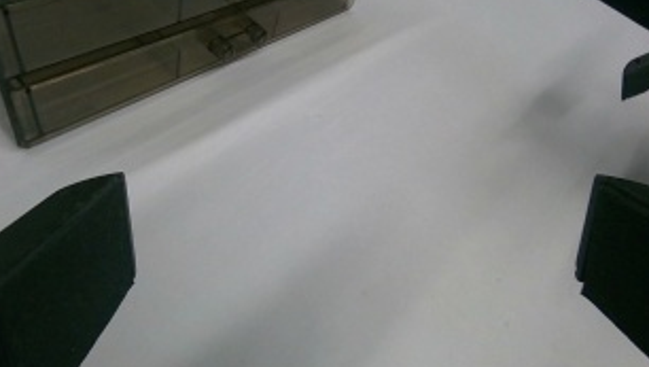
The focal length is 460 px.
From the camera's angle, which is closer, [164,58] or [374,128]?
[164,58]

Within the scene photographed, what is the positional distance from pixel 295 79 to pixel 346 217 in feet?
0.32

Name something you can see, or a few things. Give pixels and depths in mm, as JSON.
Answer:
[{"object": "cabinet", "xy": [160, 1], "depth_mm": 195}]

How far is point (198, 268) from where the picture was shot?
0.636 feet

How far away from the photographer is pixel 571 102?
349 millimetres

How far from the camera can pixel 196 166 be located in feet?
0.73

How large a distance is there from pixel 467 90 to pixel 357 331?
19.6 cm

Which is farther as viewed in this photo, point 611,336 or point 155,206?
point 611,336

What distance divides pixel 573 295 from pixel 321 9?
0.741ft

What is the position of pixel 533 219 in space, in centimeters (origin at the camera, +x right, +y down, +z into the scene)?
(11.9, 2.0, 26.7)

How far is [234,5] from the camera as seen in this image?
9.17 inches

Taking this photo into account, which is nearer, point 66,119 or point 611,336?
point 66,119

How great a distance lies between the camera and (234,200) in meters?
0.22

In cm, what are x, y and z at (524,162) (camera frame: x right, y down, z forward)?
(12.7, -1.4, 29.3)

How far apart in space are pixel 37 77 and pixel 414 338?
189 mm

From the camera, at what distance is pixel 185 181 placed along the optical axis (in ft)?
0.71

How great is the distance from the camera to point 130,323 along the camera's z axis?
0.570 ft

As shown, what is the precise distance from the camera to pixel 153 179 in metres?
0.21
